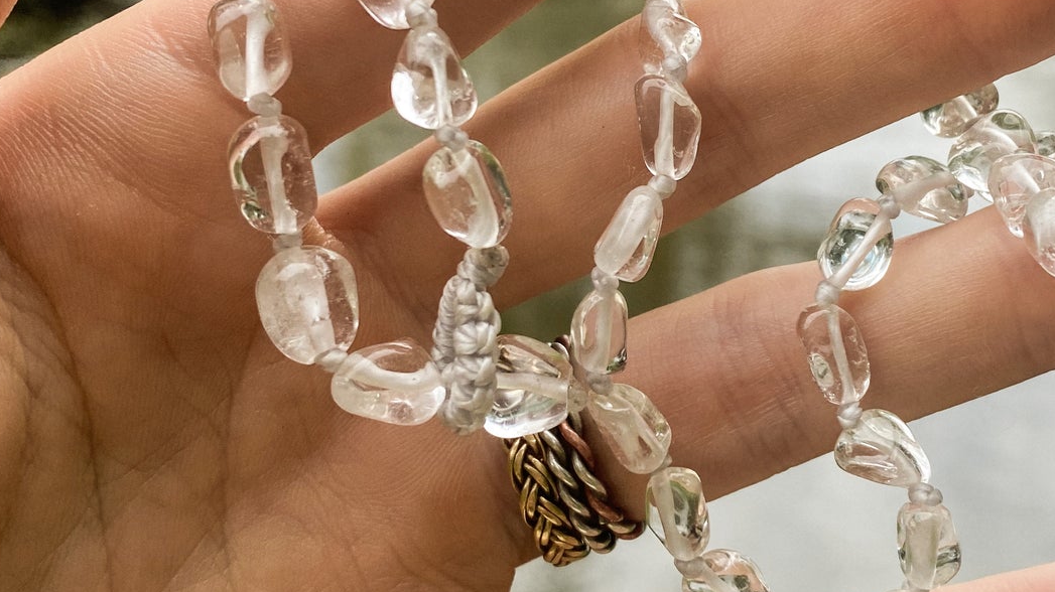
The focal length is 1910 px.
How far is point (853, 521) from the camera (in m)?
0.225
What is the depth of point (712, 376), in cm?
17.9
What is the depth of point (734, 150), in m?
0.177
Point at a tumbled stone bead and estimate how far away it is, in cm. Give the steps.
Position in the image: (273, 173)
Edges: (261, 115), (286, 236)
Apparent size = sqrt((286 - 261)^2 + (236 - 115)^2) = 124 px
Real size ≈ 1.0 cm
Distance from the camera = focal length * real size / apparent size = 1910 * 1.0 / 124 = 15.4 cm
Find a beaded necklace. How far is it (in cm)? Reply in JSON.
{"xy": [628, 244], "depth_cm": 17.0}
